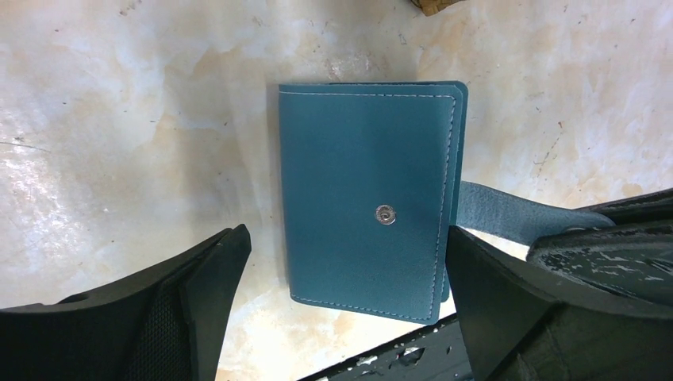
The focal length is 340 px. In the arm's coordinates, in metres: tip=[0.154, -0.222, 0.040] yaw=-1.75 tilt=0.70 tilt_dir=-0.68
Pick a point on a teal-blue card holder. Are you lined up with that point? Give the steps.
Teal-blue card holder: pixel (365, 198)
Where the gripper would land if lowered vertically: (342, 235)
Gap right in the image ~ 0.008 m
Gap up in the image ~ 0.017 m
Image right, in the arm's axes = (cos(yaw), sin(yaw)) = (cos(-1.75), sin(-1.75)) = (-0.178, -0.984)
Image up, in the arm's axes = (-sin(yaw), cos(yaw)) = (0.984, -0.178)
Move = gap right * image right + gap up * image up = 0.008 * (-0.178, -0.984) + 0.017 * (0.984, -0.178) = (0.015, -0.011) m
New position = tip + move = (0.154, -0.222) + (0.015, -0.011) = (0.169, -0.233) m
Distance to move = sqrt(0.015**2 + (-0.011)**2) = 0.019 m
Lined up (within 0.02 m)? 0.019 < 0.02, so yes
